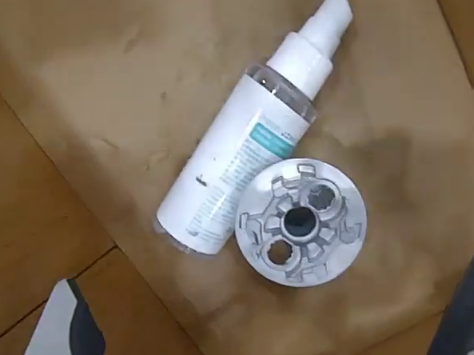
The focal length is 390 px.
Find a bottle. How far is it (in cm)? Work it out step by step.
Position in the image: (260, 125)
Edge pixels: (228, 97), (296, 143)
Size in pixels = sqrt((296 - 228)^2 + (143 - 97)^2) = 82 px
Actual size ≈ 3.8 cm
Distance from the camera = focal length * actual size / size in pixels = 390 * 3.8 / 82 = 18.1 cm
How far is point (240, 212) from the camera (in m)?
0.175
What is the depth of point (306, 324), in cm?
25.3
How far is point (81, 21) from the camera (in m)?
0.192
